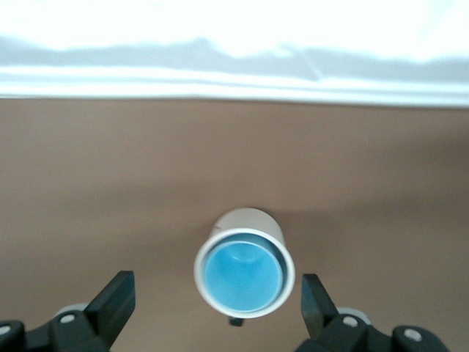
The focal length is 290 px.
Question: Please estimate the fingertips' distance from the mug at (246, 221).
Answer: 4.6 in

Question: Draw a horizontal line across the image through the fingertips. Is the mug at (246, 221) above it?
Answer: yes

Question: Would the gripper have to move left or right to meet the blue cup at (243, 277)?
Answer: right

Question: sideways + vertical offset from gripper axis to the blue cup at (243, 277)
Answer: 0.7 in to the right, 2.0 in down

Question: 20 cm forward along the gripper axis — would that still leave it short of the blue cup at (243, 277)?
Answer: no

